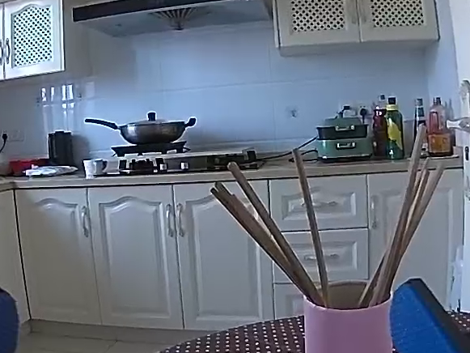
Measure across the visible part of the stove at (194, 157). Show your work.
Actual span ~ 63.7 cm
Edge pixels: (119, 159), (256, 156)
Span in the image = sqrt((256 - 119)**2 + (159 - 156)**2) = 137 px
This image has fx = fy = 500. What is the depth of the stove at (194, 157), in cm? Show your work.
Depth = focal length * actual span / span in the image = 500 * 63.7 / 137 = 232.5 cm
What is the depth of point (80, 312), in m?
2.235
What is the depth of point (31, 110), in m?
2.802
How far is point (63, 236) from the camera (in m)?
2.218
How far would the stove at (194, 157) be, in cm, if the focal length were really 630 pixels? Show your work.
Depth = focal length * actual span / span in the image = 630 * 63.7 / 137 = 292.9 cm
